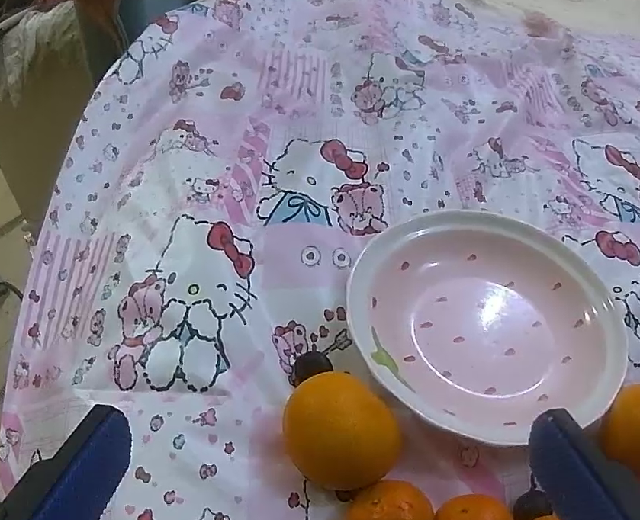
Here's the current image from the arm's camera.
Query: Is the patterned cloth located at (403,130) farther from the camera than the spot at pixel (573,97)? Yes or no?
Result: No
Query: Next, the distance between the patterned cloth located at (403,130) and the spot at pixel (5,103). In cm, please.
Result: 66.5
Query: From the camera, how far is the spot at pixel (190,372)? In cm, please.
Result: 25.9
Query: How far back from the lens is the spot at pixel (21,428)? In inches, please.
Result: 10.8
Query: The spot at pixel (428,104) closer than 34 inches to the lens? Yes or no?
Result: Yes
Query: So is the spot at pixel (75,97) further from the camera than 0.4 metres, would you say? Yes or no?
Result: Yes
